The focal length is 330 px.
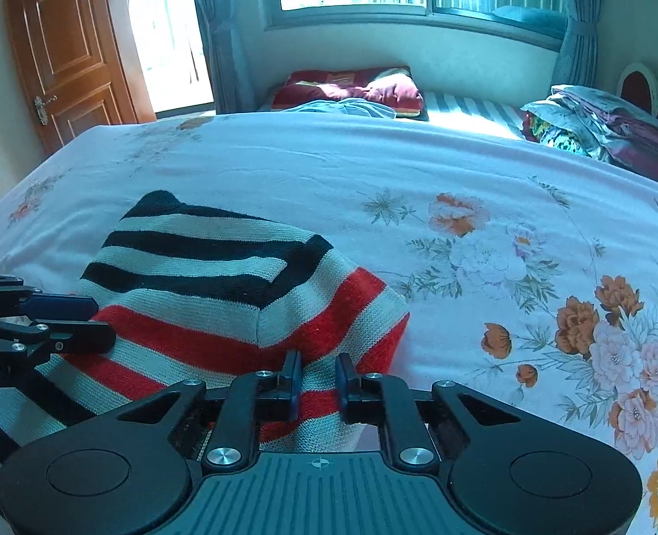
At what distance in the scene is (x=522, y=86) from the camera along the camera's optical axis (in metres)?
1.338

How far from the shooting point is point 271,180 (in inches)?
12.82

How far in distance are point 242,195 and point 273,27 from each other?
169.1cm

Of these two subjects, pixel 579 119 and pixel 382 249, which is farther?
pixel 579 119

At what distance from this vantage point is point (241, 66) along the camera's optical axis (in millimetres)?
1527

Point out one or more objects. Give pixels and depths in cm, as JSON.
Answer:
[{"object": "bed", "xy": [277, 163], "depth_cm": 35.1}]

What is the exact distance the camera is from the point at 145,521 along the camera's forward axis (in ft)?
0.108

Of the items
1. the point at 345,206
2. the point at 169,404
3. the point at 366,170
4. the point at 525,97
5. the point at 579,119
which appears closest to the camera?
the point at 169,404

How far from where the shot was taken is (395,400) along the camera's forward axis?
3.14 inches

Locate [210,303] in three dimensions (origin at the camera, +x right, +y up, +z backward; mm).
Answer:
(-65, -20, -173)

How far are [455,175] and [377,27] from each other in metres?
1.548

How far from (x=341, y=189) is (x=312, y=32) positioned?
64.35 inches

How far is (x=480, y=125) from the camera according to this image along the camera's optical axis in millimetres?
1148

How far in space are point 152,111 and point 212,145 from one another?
93.63 inches

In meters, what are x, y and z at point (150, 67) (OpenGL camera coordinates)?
(-1.988, 2.296, -2.801)

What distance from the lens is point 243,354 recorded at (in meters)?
0.151

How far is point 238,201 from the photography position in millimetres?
305

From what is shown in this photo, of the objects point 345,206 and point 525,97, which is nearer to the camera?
point 345,206
